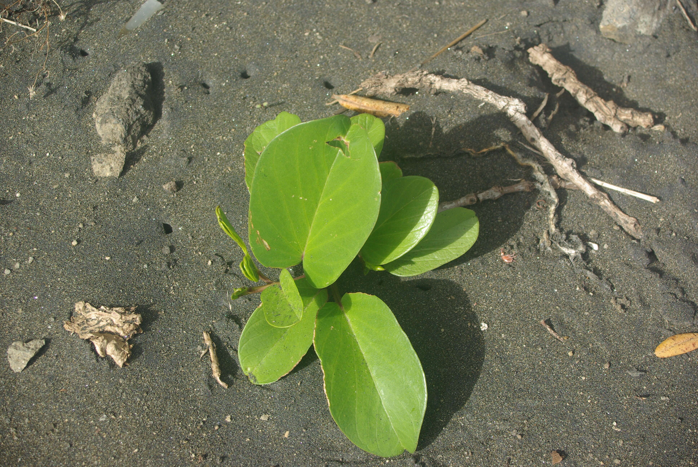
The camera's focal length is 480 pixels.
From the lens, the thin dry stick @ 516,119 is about 30.4 centimeters away.
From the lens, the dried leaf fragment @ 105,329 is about 26.5 centimeters away.
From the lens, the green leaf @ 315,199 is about 23.7 centimeters away.
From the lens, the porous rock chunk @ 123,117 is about 29.7 centimeters away.
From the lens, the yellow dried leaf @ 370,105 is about 30.7 centimeters away.
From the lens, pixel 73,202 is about 29.0 centimeters away.
